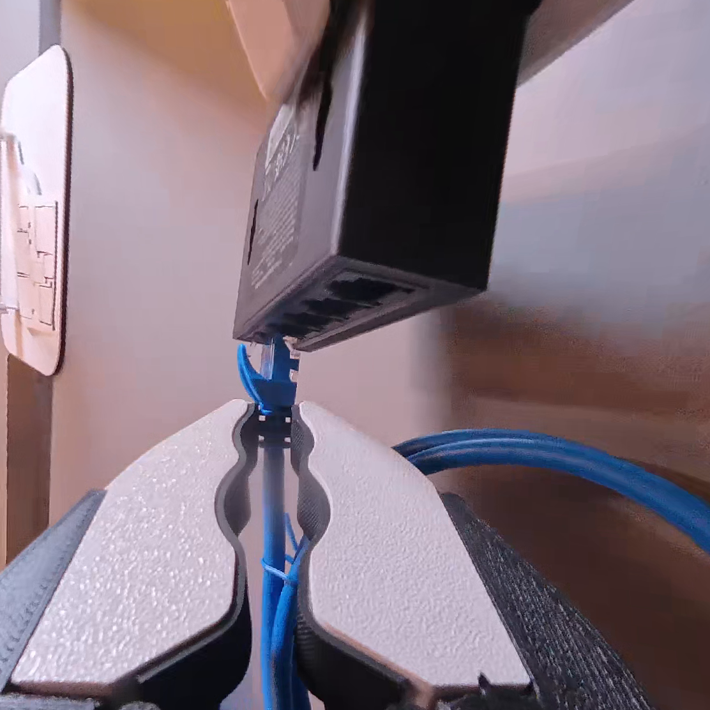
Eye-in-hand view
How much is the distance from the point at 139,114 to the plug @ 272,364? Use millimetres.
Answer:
~228 millimetres.
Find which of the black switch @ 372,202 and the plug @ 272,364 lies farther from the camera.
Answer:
The plug.
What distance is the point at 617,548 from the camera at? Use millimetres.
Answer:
~125 millimetres.
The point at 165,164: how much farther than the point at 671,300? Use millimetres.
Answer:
~143 millimetres.
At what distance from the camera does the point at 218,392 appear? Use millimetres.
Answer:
~231 millimetres.
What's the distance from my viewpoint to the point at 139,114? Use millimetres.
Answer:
~287 millimetres.
